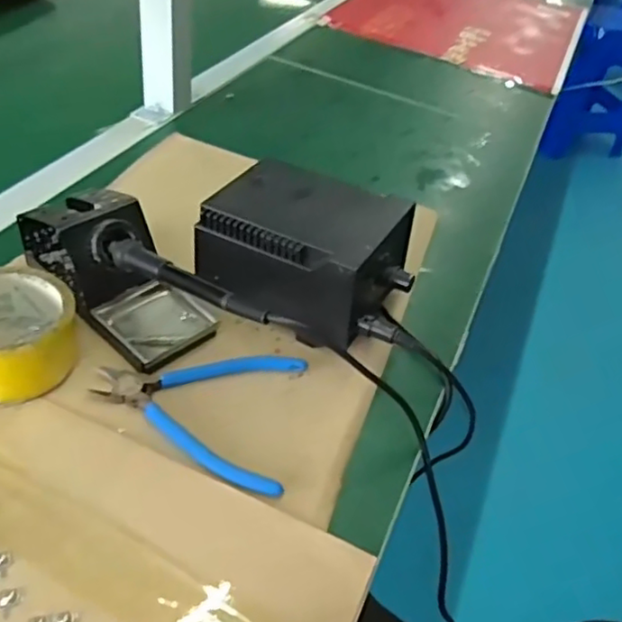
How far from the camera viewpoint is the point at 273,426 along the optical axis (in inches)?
17.64

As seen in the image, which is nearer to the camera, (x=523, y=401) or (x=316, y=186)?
(x=316, y=186)

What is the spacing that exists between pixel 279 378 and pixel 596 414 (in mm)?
1317

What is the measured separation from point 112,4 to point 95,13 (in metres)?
0.04

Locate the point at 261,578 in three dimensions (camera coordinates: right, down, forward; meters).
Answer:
(-0.028, 0.150, 0.358)

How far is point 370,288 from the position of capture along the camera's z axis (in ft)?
1.63

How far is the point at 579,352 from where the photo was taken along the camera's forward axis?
1.71 meters

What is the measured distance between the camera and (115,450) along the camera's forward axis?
1.325ft

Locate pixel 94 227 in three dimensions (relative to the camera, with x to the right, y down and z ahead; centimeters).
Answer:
(-15.7, -6.0, 46.2)

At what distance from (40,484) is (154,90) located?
51.4cm

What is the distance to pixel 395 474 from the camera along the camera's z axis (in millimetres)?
438

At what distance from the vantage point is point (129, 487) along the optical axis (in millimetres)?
387

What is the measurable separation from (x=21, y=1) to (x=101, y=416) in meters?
0.88

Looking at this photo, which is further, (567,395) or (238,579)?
(567,395)

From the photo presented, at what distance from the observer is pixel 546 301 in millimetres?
1843

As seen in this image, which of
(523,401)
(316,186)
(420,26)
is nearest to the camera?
(316,186)

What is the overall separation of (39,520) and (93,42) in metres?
1.00

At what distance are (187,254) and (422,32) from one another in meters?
0.77

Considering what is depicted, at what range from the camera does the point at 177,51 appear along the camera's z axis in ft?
2.31

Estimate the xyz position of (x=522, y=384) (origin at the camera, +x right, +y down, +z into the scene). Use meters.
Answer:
(0.523, 0.182, 1.577)

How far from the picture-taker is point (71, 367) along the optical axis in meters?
0.44

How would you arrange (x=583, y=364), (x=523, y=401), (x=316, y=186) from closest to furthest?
(x=316, y=186) < (x=523, y=401) < (x=583, y=364)

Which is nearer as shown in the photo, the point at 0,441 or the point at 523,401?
the point at 0,441
